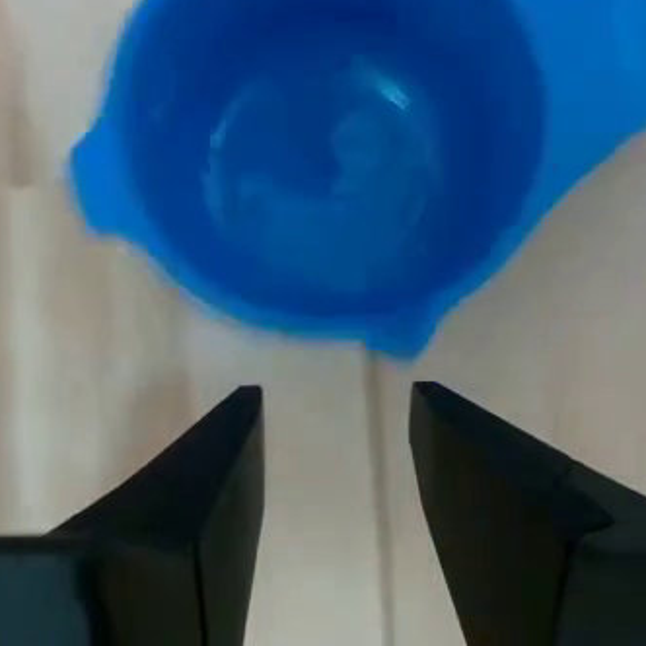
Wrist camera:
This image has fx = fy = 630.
[request] If the end effector should aim straight at the light blue cup, what in-plane move is needed in mm? Roughly is fine.
[reply] right: 13 millimetres / up: 51 millimetres
[request] Tell me whether the jaws would still fall short of the light blue cup once pushed 100 millimetres along their axis.
[reply] nope
